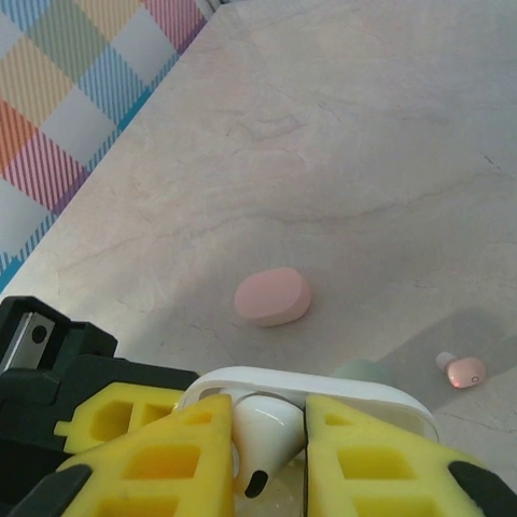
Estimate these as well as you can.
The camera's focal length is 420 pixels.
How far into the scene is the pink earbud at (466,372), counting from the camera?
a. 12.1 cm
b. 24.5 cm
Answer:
b
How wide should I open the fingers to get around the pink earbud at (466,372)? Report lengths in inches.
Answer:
0.6 in.
